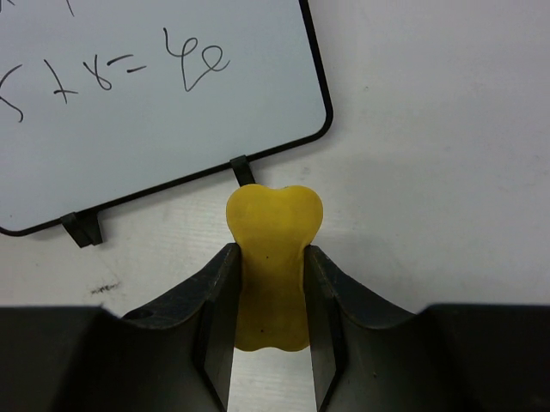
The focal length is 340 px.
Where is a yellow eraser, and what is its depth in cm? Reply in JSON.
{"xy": [271, 222], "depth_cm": 13.7}
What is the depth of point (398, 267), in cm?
26.6
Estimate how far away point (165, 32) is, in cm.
22.8
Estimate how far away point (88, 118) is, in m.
0.245
